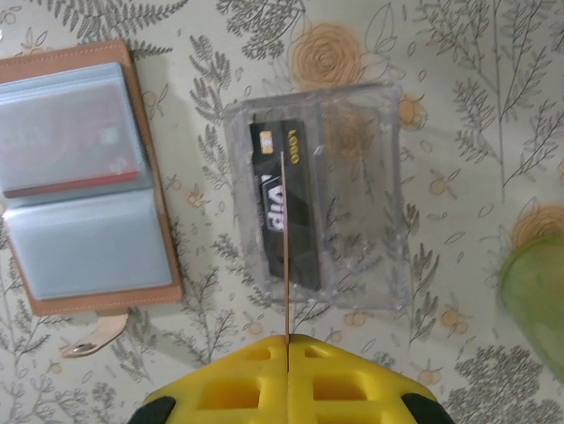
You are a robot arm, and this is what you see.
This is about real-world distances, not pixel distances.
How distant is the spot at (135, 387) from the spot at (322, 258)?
About 7.2 inches
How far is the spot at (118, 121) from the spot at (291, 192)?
About 4.3 inches
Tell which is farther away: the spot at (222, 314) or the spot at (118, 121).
The spot at (222, 314)
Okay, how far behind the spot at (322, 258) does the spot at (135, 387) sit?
About 3.3 inches
